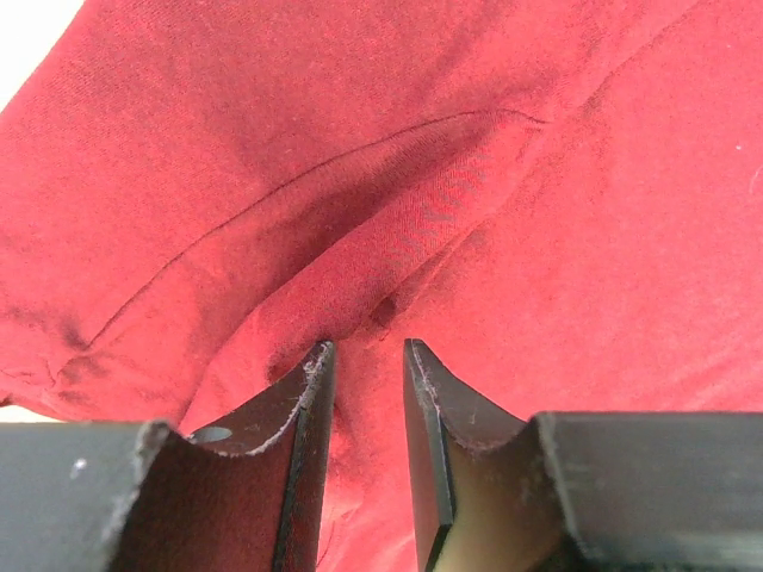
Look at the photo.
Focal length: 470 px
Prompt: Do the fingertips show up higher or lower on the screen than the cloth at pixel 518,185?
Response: The fingertips are lower in the 2D image.

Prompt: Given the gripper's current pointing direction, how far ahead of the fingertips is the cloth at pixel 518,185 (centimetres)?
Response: The axial distance from the jaws to the cloth at pixel 518,185 is 4.0 cm.

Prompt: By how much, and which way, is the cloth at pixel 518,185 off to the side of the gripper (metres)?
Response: Taken left-right from the claw, the cloth at pixel 518,185 is located 0.047 m to the right.

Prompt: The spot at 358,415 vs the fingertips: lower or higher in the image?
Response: In the image, the spot at 358,415 appears lower than the fingertips.

